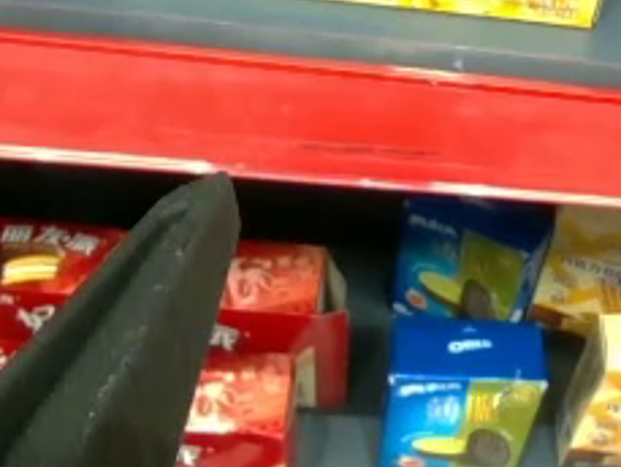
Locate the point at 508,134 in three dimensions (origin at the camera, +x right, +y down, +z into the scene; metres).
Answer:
(0.059, -0.030, 0.261)

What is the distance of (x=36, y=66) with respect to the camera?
266mm

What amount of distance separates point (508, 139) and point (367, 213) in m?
0.46

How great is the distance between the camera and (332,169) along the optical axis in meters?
0.27

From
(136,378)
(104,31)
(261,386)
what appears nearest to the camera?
(136,378)

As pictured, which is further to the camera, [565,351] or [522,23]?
[565,351]

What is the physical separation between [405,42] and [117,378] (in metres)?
0.19

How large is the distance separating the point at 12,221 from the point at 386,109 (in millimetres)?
371

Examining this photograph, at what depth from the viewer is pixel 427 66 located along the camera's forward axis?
26.2 centimetres

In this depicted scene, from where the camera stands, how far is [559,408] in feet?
1.91

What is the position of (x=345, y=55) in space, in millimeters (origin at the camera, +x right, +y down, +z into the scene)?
(11, -52, 263)

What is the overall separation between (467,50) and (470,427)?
31.2cm

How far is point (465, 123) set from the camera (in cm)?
26.1

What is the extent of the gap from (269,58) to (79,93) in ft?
0.17

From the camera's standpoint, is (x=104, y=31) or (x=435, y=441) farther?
(x=435, y=441)

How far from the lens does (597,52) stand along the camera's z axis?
0.864 feet

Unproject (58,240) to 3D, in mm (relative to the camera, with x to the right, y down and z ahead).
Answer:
(-144, 4, 574)

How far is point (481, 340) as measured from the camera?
19.48 inches

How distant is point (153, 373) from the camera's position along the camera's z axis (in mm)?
100

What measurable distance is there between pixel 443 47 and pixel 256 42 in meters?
0.05

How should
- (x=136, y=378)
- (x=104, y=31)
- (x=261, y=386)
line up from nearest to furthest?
(x=136, y=378)
(x=104, y=31)
(x=261, y=386)

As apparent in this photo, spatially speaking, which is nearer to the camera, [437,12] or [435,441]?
[437,12]

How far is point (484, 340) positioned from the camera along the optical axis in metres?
0.49
